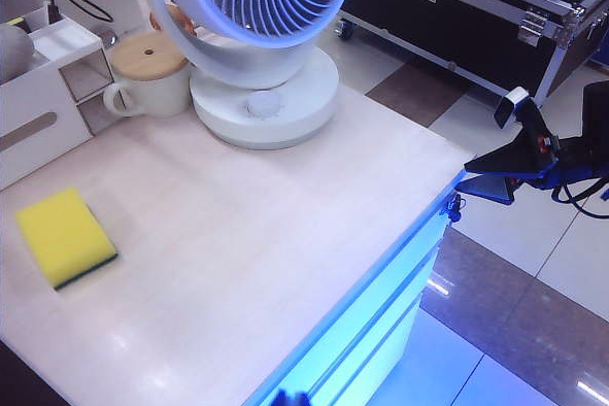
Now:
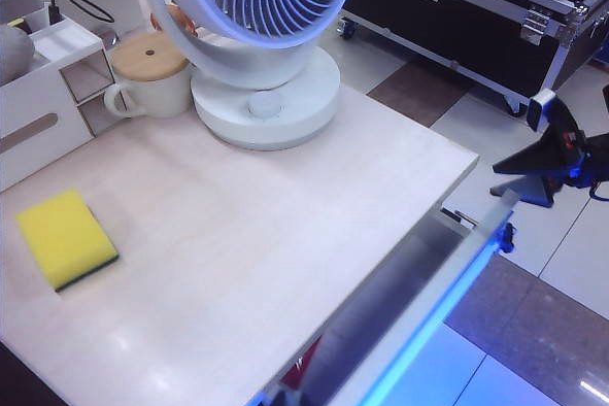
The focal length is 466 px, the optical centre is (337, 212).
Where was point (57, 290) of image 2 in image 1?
[56, 288]
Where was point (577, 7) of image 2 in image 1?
[574, 9]
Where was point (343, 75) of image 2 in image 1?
[342, 76]
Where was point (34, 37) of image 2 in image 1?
[33, 36]
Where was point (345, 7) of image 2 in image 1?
[344, 8]
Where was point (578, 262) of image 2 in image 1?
[575, 262]
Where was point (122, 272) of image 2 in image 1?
[121, 271]
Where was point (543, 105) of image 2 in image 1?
moved
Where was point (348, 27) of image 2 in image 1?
[347, 28]
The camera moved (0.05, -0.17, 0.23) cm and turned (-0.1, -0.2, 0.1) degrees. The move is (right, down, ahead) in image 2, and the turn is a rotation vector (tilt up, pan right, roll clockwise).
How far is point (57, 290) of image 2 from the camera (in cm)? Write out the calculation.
Match in image 1: (56, 288)
Lens distortion: small
Corrected for the turn = (56, 288) rotated by (0.1, 0.2, -0.1) degrees = (58, 287)
Parallax in y = 287 - 290 = -3 px, too small to triangulate
Depth by eye ~ 49.0 cm
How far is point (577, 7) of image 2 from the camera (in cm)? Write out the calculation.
Match in image 1: (574, 9)
Lens distortion: small
Corrected for the turn = (574, 9) rotated by (0.1, 0.2, -0.1) degrees = (576, 7)
Parallax in x = 576 - 577 = -1 px, too small to triangulate
Depth by eye ~ 144.2 cm
